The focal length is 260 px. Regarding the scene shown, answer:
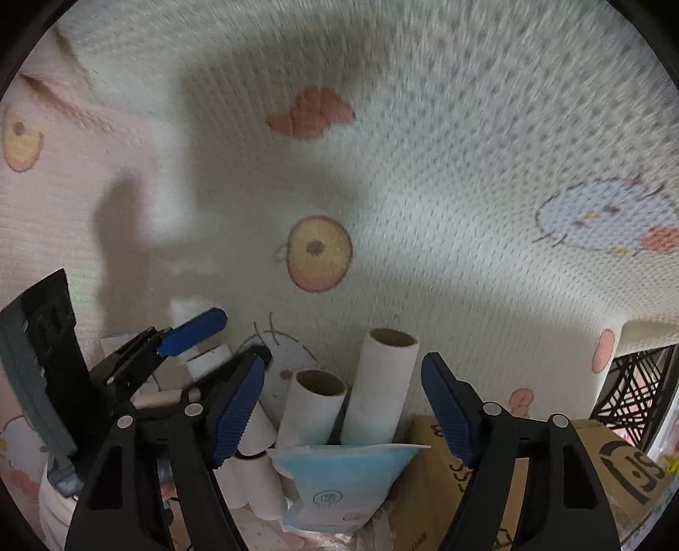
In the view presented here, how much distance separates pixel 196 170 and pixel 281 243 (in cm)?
10.0

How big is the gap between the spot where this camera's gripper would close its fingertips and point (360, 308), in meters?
0.08

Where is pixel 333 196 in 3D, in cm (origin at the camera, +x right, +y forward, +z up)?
(-0.6, 18.6, 6.7)

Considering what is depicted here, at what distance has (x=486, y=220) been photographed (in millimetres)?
172

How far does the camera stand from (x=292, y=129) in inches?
6.66

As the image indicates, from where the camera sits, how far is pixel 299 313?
0.21m

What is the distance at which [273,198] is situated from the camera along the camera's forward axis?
0.19 m

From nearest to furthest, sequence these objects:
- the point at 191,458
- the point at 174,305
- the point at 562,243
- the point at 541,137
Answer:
the point at 191,458, the point at 541,137, the point at 562,243, the point at 174,305

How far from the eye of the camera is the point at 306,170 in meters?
0.18

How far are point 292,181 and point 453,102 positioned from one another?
13.8 centimetres

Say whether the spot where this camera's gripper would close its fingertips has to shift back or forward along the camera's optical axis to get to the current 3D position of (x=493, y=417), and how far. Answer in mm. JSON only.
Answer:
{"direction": "back", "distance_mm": 65}

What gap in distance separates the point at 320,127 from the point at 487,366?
24.4 cm

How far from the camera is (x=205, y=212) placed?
18.8 cm

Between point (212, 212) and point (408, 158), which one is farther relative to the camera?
point (212, 212)

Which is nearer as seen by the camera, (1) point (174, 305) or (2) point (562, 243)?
(2) point (562, 243)

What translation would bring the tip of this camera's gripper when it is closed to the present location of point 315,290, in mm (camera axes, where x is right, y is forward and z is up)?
(-21, 76, 33)

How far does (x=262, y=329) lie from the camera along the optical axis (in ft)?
0.67

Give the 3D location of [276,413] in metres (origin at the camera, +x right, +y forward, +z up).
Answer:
(-0.059, 0.210, -0.116)

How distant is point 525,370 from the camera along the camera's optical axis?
0.20 metres

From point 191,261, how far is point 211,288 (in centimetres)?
3.0

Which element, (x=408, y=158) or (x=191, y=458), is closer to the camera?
(x=191, y=458)

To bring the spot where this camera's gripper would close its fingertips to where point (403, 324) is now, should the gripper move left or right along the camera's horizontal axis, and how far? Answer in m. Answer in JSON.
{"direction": "right", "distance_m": 0.050}

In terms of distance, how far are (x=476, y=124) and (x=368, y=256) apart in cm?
13.6

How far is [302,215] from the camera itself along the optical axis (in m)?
0.20

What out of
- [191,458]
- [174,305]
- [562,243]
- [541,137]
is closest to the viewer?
[191,458]

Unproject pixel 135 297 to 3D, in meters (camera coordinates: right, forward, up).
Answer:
(-0.193, 0.188, -0.011)

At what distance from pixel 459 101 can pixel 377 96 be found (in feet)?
0.20
